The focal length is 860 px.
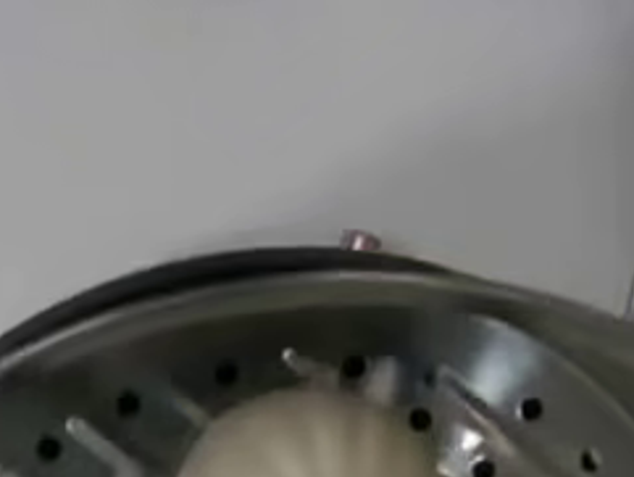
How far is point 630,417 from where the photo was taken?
0.246 metres

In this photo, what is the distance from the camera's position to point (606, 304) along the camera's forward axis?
40.5cm

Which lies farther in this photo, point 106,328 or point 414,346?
point 414,346

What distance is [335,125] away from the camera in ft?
1.260

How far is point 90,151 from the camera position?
0.365m

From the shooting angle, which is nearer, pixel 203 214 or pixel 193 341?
pixel 193 341

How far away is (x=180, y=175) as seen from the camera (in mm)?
372

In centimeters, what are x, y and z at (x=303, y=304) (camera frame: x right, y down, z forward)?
(-0.3, 1.3, 16.8)

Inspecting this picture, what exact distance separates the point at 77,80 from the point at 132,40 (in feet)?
0.093

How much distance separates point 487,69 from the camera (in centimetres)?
39.6

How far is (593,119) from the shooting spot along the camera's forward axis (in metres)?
0.405

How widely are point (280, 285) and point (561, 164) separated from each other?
266 mm

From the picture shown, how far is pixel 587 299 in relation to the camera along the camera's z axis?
0.403 m

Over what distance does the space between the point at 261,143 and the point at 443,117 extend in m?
0.082

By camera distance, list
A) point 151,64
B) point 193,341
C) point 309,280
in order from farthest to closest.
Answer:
point 151,64 → point 193,341 → point 309,280

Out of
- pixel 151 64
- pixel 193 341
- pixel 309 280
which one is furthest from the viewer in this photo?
pixel 151 64

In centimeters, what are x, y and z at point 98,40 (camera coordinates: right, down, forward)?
(-9.2, -8.1, 36.6)

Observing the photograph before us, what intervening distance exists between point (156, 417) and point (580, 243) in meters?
0.244

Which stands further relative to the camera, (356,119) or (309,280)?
(356,119)

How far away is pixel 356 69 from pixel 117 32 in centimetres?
10.3

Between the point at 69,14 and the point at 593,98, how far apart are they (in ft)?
0.762

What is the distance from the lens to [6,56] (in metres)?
0.359

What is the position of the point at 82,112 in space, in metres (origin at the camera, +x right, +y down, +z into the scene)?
(-0.099, -0.052, 0.365)
